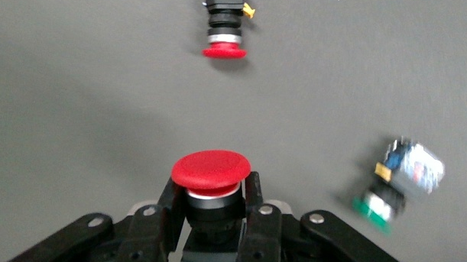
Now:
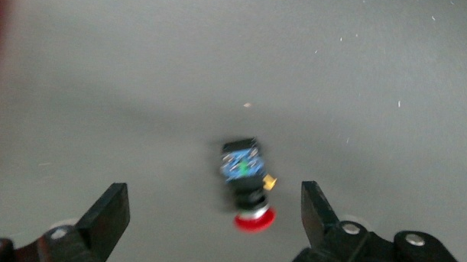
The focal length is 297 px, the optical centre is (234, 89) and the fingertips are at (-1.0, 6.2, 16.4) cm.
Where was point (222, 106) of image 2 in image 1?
out of view
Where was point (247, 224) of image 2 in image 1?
[216, 50]
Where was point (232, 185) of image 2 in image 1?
[210, 2]
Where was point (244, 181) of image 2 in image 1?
out of view
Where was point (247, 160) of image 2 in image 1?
out of view
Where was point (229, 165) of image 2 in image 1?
out of view
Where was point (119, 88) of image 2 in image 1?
out of view
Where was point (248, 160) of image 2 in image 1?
out of view
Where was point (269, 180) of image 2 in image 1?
[247, 9]
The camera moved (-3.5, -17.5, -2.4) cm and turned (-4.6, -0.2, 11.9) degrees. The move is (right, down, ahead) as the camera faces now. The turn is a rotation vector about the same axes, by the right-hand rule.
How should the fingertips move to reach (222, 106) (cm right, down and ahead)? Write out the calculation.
Match in image 1: out of view, so can't triangulate
Depth ~ 28.4 cm
Right of the camera = (x - centre x) * depth / focal length = (222 - 234) * 28.4 / 297 = -1.1 cm
Down from the camera = (y - centre y) * depth / focal length = (106 - 89) * 28.4 / 297 = 1.6 cm
Offset = (right, down, depth) - fingertips = (-1.1, 1.6, 28.4) - (-1.0, 6.2, 16.4) = (-0.1, -4.6, 12.0) cm
If I closed now, would that point be between the fingertips? no
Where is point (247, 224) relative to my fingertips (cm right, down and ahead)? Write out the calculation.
Match in image 1: (216, 50)
Lens distortion: small
Without the rotation = (216, 50) rotated by (4.6, 0.2, -11.9) degrees = (207, 30)
Disparity in y = 30 - 224 = -194 px
Pixels from centre = 30 - 89 = -59 px
Depth = (focal length * move down - pixels from centre * move ahead) / disparity = (297 * (-17.5) - (-59) * (-2.4)) / (-194) = (-5197.5 - 141.6) / (-194) = -5339.1 / (-194) = 27.5 cm
Right of the camera = (x - centre x) * depth / focal length = (247 - 234) * 27.5 / 297 = 1.2 cm
Down from the camera = (y - centre y) * depth / focal length = (224 - 89) * 27.5 / 297 = 12.5 cm
Offset = (right, down, depth) - fingertips = (1.2, 12.5, 27.5) - (-1.0, 6.2, 16.4) = (2.2, 6.3, 11.1) cm
If I closed now, would that point be between the fingertips? no
